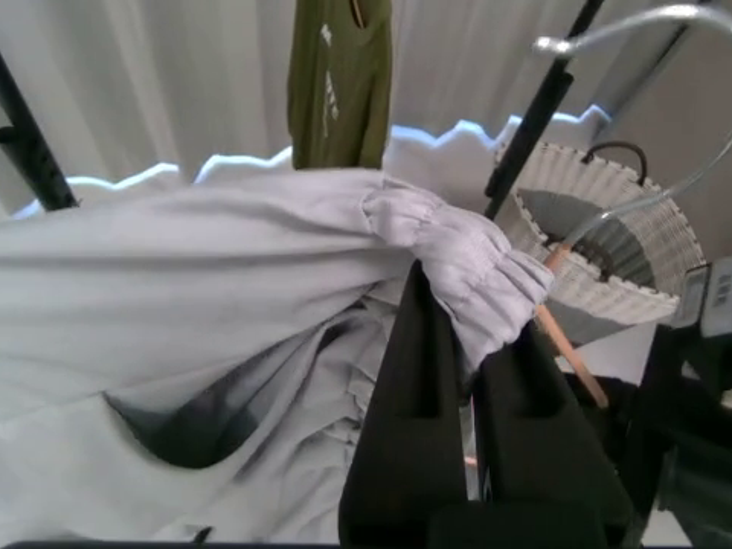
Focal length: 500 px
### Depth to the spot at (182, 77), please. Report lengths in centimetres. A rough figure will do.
Estimated at 121 centimetres.

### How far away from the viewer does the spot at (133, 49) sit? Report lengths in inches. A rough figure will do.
The spot at (133, 49) sits about 44 inches away.

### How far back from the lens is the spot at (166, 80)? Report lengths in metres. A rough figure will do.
The depth is 1.19 metres.

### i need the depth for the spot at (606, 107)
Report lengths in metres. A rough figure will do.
1.78 metres or so.

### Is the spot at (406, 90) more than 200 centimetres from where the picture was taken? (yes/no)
No.

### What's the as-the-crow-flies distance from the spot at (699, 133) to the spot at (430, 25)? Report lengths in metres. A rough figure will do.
My estimate is 0.94 metres.

